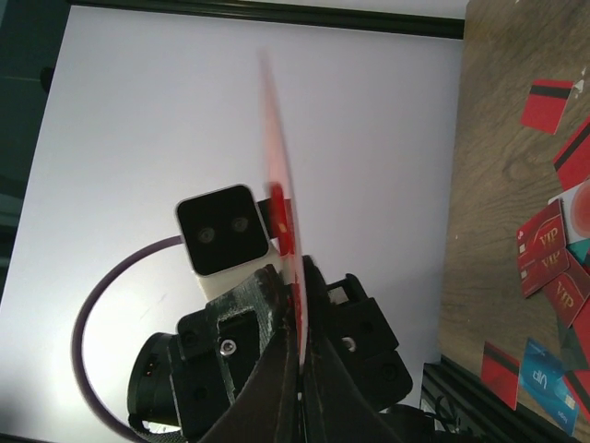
Along the camera's viewing axis, the spot at 560,179 is 366 millimetres out.
The distance from the camera to the spot at 541,366 is 356 millimetres.
Comparing the spot at 206,292 with the spot at 435,317, the object at greater depth is the spot at 435,317.
Between the spot at 499,65 and the spot at 291,131, the object deeper in the scene is the spot at 291,131.
